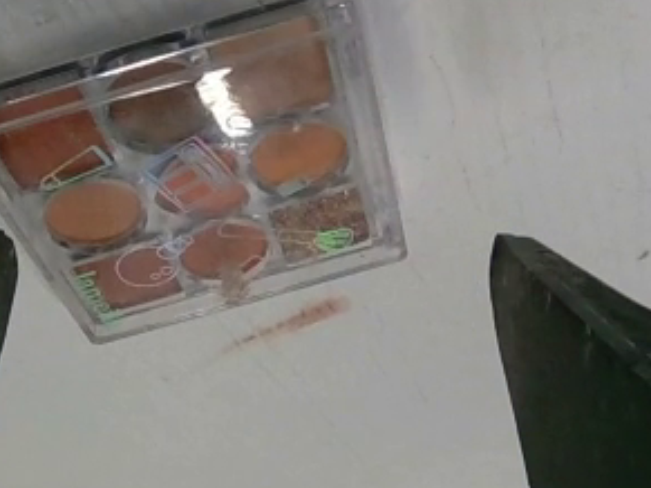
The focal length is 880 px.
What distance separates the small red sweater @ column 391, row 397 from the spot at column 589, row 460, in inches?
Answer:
no small red sweater in this image
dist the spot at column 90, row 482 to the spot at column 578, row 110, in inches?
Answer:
approximately 6.8 inches
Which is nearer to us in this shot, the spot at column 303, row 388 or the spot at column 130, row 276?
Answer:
the spot at column 130, row 276
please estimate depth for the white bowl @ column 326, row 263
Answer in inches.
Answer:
not in the image
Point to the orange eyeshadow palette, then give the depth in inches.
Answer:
column 182, row 169, 6.2 inches
